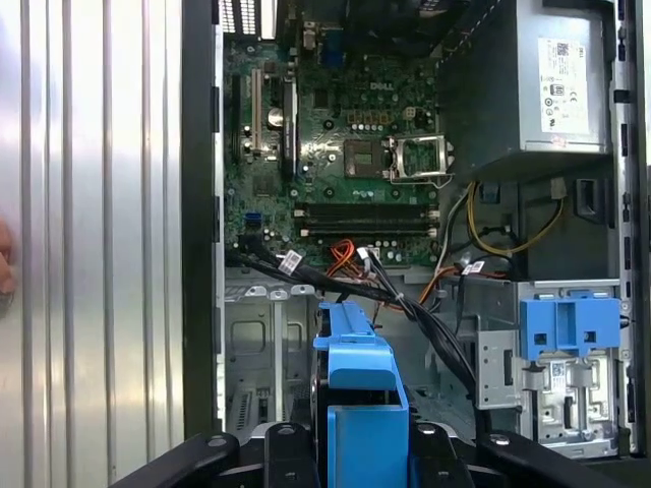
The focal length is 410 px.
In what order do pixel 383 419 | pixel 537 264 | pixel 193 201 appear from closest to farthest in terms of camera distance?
pixel 383 419
pixel 193 201
pixel 537 264

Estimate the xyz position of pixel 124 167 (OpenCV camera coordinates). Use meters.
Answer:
(-0.214, -0.088, 0.432)

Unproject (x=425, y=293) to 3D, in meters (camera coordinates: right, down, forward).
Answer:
(0.111, 0.049, 0.437)

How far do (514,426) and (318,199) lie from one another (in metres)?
0.279

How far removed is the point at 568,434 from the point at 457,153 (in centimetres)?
27.9

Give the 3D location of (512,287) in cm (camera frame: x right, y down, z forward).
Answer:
(15.2, 3.1, 32.3)

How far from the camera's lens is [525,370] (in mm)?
314

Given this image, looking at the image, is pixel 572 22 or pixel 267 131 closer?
pixel 572 22

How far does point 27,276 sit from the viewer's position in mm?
416

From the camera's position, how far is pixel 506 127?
0.341 m

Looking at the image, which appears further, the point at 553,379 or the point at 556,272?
the point at 556,272

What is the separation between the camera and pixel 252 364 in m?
0.439

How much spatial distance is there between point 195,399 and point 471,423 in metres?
0.261

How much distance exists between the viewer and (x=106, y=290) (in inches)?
16.84

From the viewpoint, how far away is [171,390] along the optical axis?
0.438 meters

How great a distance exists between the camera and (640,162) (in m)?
0.324

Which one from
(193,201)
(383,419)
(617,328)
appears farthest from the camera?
(617,328)

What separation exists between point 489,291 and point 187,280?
25.2 centimetres

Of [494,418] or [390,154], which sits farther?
[390,154]

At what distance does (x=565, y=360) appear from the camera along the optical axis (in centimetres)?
32.0

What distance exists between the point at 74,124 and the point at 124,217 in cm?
11.0

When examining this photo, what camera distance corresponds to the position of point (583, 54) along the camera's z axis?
1.095 ft

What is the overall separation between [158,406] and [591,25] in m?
0.550
